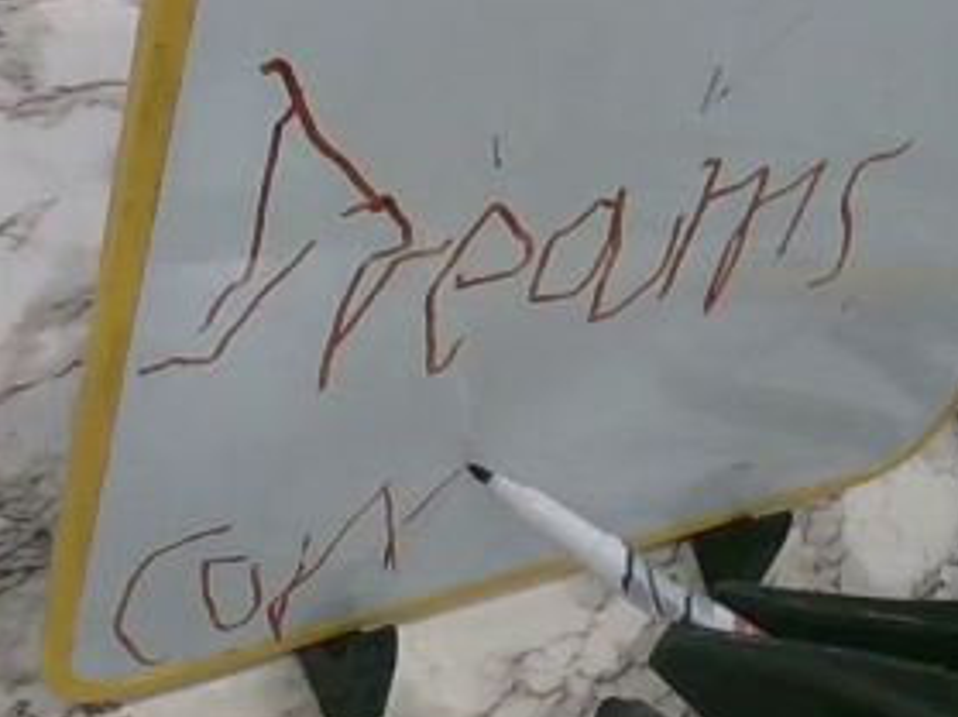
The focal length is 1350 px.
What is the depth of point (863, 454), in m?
0.408
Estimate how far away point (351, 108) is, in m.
0.193
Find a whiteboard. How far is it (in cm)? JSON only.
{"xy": [630, 121], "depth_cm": 22.4}
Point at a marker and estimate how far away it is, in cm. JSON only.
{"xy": [606, 557], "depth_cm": 28.7}
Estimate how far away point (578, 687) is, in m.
0.392
